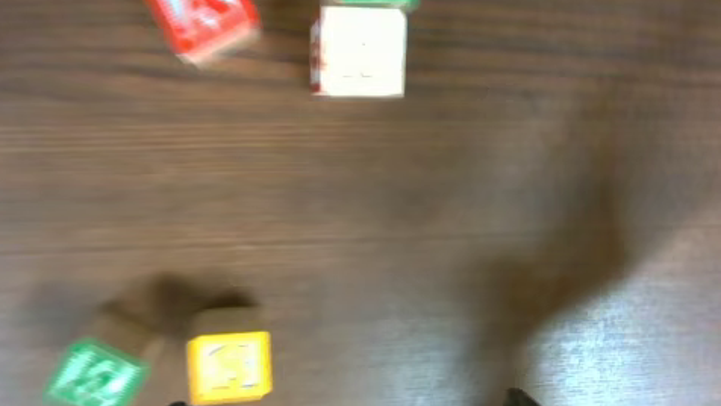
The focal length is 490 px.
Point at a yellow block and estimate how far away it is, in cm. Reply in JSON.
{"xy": [230, 364], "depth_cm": 20.6}
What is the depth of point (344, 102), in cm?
21.9
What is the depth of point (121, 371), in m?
0.198
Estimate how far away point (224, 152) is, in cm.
21.5
